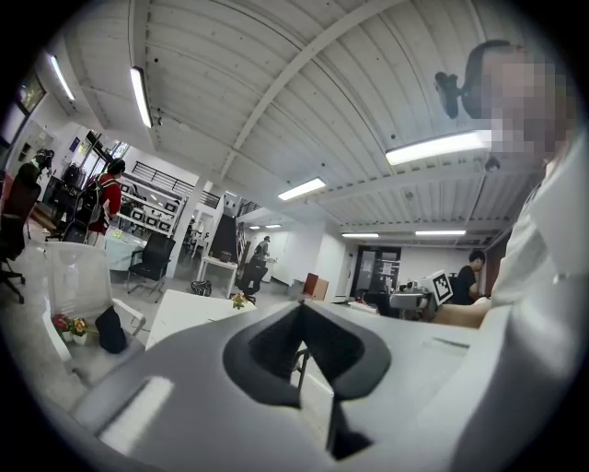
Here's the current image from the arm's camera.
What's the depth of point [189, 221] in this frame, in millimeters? Close to 2895 mm.
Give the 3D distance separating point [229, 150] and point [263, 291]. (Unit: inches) Roughly 154.3 in.
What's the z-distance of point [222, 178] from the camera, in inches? The depth is 123.8 in.
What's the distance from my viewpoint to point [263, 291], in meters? About 4.147 m from the camera.
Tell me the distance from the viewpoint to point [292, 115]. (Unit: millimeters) The depth is 1446 mm.
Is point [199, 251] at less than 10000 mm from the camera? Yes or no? yes
